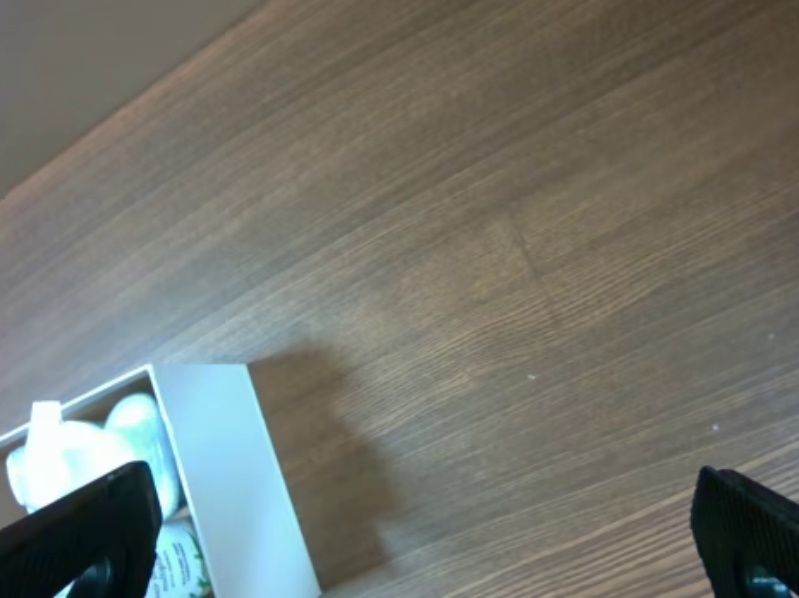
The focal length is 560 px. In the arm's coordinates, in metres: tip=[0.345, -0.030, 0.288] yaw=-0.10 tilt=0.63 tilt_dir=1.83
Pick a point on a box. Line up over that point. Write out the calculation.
Box: pixel (236, 494)
Where the gripper would land: (550, 404)
Error right in the picture ≈ -0.205 m
Error up in the picture ≈ -0.061 m
Picture right, in the arm's axes = (cos(yaw), sin(yaw)) = (cos(-0.10), sin(-0.10)) = (0.995, -0.100)
Picture up, in the arm's axes = (-sin(yaw), cos(yaw)) = (0.100, 0.995)
Move = error right × picture right + error up × picture up = -0.205 × (0.995, -0.100) + (-0.061) × (0.100, 0.995) = (-0.210, -0.040) m
Goal = tip + move = (0.345, -0.030) + (-0.210, -0.040) = (0.135, -0.070) m
Length of the move = √((-0.210)² + (-0.040)²) = 0.214 m
Already lined up (within 0.02 m)? 0.214 ≥ 0.02, so no
